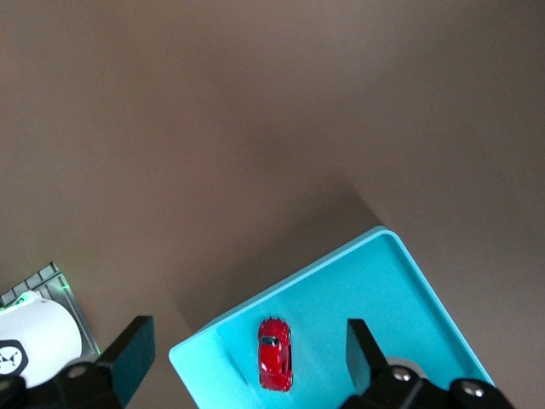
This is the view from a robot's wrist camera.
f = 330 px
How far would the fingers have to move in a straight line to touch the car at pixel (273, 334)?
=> 9.5 in
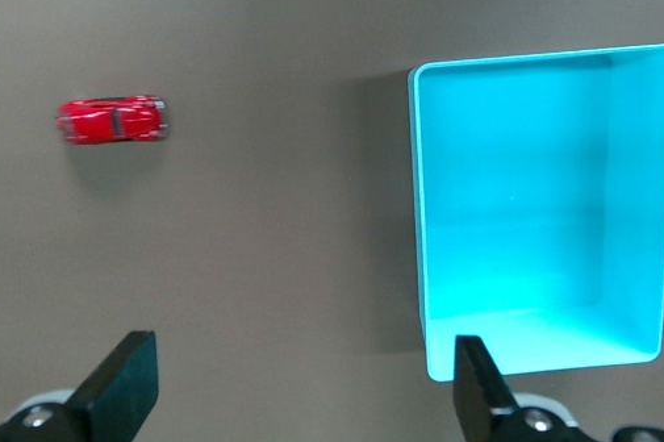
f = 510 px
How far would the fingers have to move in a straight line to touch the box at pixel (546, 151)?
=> 16.6 in
